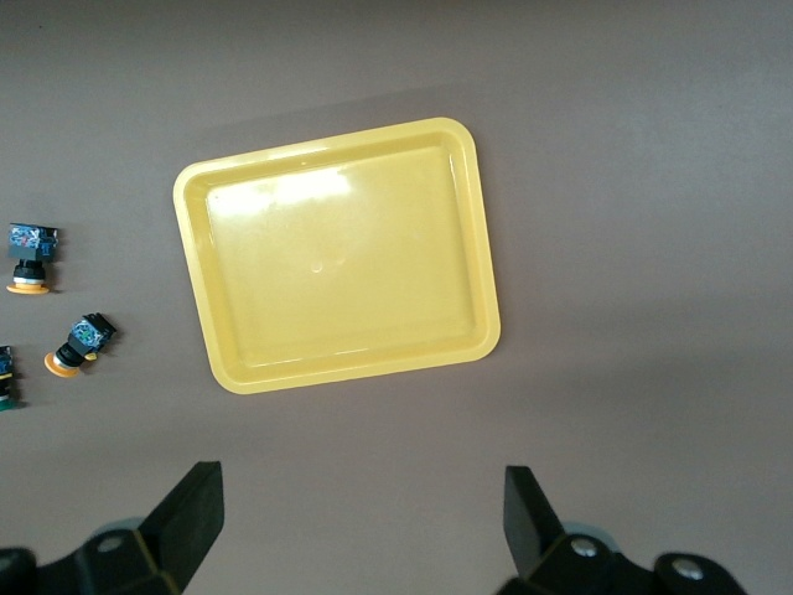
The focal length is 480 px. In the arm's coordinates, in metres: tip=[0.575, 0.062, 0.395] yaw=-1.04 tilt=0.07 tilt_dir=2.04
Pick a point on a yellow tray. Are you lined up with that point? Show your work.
Yellow tray: at (337, 251)
Going straight down, the gripper lands at: (410, 312)
Offset right in the image ≈ -0.083 m
Offset up in the image ≈ 0.073 m
Image right, in the arm's axes = (cos(yaw), sin(yaw)) = (cos(-1.04), sin(-1.04)) = (0.506, -0.862)
Image up, in the arm's axes = (-sin(yaw), cos(yaw)) = (0.862, 0.506)
Move = offset right × image right + offset up × image up = -0.083 × (0.506, -0.862) + 0.073 × (0.862, 0.506) = (0.021, 0.108) m
Target = tip + move = (0.575, 0.062) + (0.021, 0.108) = (0.596, 0.170) m
Distance to move = √(0.021² + 0.108²) = 0.110 m
Lined up (within 0.02 m)? 0.110 ≥ 0.02, so no
